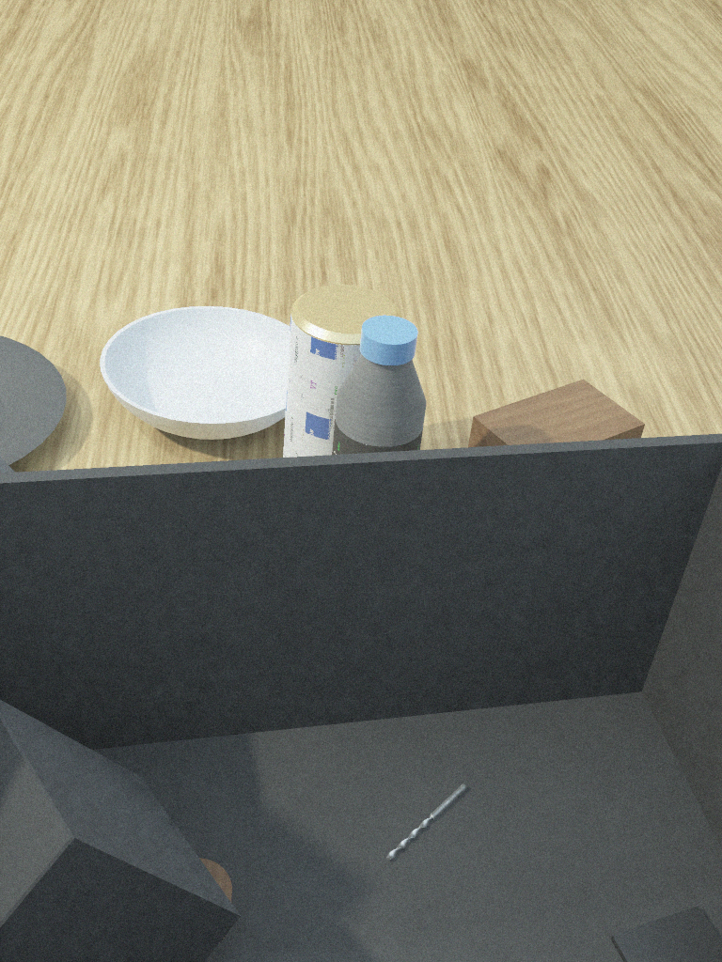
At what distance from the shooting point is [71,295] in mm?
890

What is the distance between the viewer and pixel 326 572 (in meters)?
0.51

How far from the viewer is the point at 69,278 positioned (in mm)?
911

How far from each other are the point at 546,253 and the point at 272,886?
67.8cm

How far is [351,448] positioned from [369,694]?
140 mm

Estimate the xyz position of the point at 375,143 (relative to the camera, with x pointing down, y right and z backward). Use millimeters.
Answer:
(-354, 15, -1188)

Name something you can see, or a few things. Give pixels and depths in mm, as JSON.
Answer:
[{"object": "bowl", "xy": [200, 370], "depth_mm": 814}]

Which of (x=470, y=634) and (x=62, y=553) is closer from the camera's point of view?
(x=62, y=553)

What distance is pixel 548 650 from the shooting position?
571mm

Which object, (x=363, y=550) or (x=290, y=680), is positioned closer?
(x=363, y=550)

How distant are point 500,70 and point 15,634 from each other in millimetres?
1127

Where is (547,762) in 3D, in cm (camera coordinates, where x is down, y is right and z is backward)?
(14.1, 9.3, -56.6)

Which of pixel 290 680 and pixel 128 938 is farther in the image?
pixel 290 680

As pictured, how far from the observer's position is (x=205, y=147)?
3.740 ft

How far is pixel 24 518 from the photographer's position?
1.487 ft

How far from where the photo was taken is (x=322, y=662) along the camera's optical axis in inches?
21.37

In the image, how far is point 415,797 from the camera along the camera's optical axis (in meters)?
0.54

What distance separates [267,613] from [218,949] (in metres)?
0.14
